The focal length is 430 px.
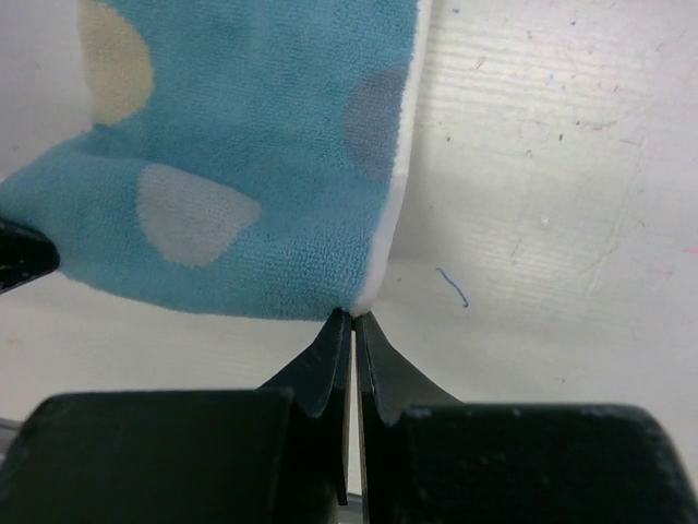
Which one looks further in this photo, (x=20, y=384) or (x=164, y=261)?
(x=20, y=384)

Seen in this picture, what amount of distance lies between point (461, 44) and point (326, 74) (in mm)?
57

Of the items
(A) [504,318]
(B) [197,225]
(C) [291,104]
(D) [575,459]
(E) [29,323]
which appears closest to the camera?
(D) [575,459]

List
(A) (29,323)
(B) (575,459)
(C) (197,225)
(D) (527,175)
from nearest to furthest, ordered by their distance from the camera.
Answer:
(B) (575,459) < (C) (197,225) < (D) (527,175) < (A) (29,323)

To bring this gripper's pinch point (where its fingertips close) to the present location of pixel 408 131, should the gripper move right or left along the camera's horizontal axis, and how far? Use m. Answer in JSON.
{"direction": "right", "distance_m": 0.022}

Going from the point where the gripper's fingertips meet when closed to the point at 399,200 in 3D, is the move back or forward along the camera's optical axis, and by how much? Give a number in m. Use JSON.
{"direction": "forward", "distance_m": 0.030}

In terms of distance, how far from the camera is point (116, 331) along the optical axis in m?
0.229

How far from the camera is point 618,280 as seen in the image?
0.631 ft

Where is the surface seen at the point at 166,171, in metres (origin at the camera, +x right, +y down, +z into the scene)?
(-0.065, -0.033, 0.145)

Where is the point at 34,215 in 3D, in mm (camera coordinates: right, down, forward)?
(-110, -18, 145)

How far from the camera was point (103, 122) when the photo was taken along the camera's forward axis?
190 mm

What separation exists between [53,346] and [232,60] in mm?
187

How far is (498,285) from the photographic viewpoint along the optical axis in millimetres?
199

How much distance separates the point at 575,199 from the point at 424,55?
0.088 meters

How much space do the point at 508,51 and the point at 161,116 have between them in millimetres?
142

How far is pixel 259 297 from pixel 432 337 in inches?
3.94

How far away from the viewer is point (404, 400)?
0.074m

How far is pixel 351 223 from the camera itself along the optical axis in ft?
0.460

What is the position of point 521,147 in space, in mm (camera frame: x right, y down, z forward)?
(69, -51, 180)

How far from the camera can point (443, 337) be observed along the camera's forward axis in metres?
0.210

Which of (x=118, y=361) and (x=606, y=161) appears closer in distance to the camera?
(x=606, y=161)

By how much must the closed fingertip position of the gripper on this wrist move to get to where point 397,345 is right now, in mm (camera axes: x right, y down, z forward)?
(21, 20, 65)

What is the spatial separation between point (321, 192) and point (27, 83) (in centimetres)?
15.0

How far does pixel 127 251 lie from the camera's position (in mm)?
145

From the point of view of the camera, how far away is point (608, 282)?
19.3 cm

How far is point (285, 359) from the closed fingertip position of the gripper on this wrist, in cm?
8.8

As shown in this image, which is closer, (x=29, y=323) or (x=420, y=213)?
(x=420, y=213)
